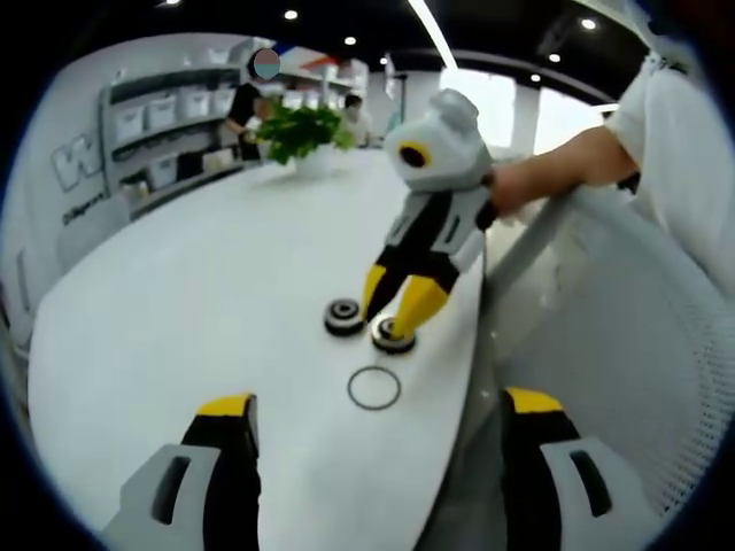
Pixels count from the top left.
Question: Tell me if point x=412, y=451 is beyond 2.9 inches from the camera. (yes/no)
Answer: yes

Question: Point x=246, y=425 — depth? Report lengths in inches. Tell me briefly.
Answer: In camera coordinates, point x=246, y=425 has a depth of 2.9 inches.

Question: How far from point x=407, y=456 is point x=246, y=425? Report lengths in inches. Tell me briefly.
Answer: The 3D distance between point x=246, y=425 and point x=407, y=456 comes to 4.9 inches.

